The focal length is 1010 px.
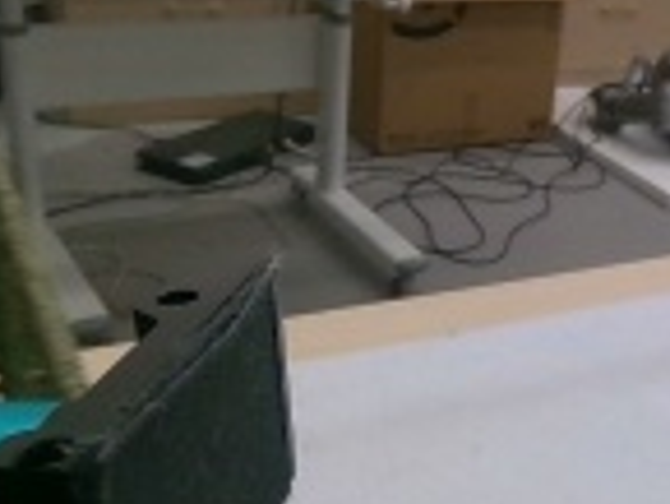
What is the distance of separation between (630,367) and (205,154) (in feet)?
6.461

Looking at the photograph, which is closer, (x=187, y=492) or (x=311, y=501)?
(x=187, y=492)

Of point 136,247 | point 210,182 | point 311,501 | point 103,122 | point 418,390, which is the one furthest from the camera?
point 103,122

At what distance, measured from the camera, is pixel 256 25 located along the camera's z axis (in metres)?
2.012

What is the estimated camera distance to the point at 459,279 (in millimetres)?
1985

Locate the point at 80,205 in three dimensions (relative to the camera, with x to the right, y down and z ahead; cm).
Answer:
(-50.6, -9.4, 224.1)

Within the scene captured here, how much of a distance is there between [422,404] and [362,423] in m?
0.031

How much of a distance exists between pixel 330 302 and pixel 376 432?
56.68 inches

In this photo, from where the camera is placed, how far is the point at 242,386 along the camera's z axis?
0.300 feet

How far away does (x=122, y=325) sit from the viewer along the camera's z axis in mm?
1801

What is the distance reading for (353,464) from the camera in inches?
16.60

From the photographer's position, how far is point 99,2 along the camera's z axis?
2285mm

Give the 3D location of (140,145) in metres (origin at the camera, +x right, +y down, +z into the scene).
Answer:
(-0.444, -0.253, 2.566)

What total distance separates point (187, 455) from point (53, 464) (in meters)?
0.013

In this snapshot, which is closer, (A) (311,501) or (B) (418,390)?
(A) (311,501)

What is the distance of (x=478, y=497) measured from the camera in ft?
1.318

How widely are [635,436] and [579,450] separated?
30 millimetres

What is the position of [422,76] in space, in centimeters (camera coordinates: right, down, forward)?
(22.5, -43.8, 253.1)

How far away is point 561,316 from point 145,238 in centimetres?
163.5

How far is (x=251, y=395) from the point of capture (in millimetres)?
94

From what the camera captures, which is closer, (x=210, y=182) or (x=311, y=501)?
(x=311, y=501)

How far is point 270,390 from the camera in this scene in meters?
0.098

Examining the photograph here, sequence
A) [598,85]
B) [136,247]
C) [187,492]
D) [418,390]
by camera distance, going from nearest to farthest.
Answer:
[187,492], [418,390], [136,247], [598,85]
